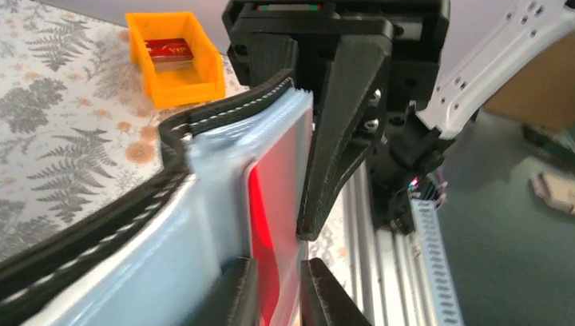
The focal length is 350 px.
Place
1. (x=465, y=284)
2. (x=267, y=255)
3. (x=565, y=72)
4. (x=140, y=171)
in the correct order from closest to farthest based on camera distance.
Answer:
(x=267, y=255), (x=140, y=171), (x=465, y=284), (x=565, y=72)

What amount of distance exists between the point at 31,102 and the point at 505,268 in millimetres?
770

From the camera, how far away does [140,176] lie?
0.47 meters

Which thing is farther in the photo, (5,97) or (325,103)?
(5,97)

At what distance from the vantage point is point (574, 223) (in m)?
0.68

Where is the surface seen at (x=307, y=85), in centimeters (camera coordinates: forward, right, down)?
(16.4, 0.9, -3.7)

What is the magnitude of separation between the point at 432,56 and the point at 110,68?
57.8 centimetres

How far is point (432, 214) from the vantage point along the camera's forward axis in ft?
1.92

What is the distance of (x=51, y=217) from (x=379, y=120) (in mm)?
412

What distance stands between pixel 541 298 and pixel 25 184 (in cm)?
74.8

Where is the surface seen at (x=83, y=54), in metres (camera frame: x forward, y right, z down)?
(0.582, -0.358, -0.189)

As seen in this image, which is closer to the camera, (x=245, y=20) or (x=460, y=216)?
(x=245, y=20)

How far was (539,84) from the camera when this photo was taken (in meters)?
0.78

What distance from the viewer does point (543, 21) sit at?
0.38 meters

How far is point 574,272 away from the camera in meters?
0.60

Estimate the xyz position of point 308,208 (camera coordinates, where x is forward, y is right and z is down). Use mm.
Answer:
(132, 8, 17)

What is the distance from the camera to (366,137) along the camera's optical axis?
16.6 cm

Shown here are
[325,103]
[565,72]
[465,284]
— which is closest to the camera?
[325,103]

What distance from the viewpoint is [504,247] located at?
0.59 meters

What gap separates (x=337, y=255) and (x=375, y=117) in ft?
1.20

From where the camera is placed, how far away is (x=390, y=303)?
46.6cm

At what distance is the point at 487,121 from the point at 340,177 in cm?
81.4

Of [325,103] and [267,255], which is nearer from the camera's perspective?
[267,255]
